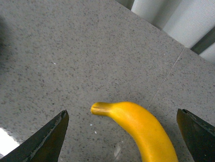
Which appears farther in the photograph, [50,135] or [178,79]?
[178,79]

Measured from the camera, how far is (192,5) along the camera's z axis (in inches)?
9.03

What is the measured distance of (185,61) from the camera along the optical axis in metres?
0.253

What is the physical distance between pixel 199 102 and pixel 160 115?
0.076m

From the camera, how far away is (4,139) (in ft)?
0.522

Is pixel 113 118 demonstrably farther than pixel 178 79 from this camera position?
No

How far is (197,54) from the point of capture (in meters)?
0.269

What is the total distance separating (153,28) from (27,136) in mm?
289

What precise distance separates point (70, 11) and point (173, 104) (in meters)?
0.258

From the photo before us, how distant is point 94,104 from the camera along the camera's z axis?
17.8cm

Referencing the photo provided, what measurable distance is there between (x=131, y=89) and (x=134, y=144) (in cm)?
7.8

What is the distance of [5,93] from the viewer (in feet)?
0.597

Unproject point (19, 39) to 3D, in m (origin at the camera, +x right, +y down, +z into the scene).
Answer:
(-0.149, -0.072, 0.223)

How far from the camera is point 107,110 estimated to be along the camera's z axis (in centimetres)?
17.3

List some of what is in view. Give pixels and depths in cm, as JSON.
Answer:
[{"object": "banana", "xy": [141, 128], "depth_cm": 15.4}]

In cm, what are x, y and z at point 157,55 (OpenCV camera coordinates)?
(9.2, -5.0, 24.8)

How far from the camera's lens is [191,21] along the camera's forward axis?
0.793ft
